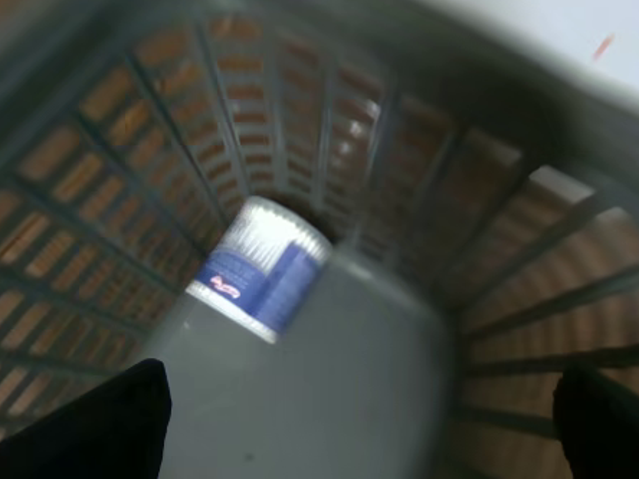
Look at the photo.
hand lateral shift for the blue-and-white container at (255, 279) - 0.071 metres left
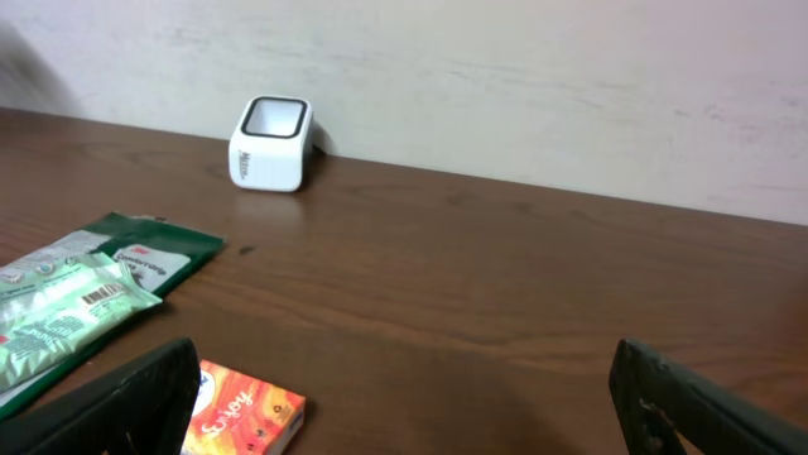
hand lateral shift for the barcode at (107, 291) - 0.211 metres left
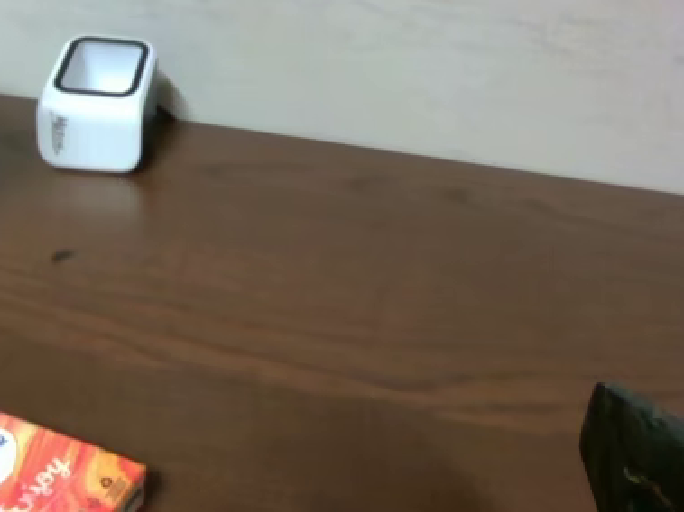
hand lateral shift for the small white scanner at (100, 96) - 0.154 metres left
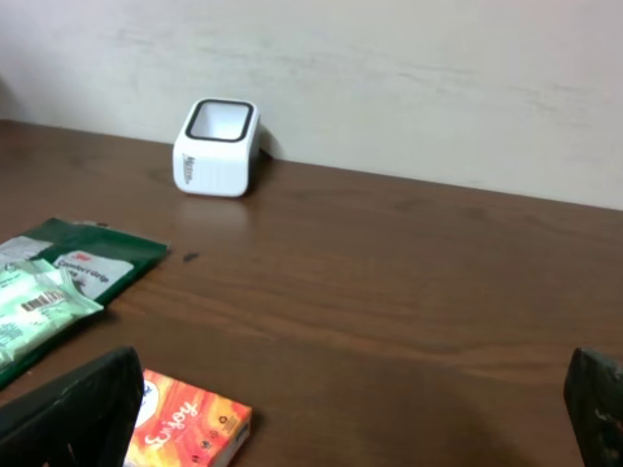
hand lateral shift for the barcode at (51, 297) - 0.210 metres left
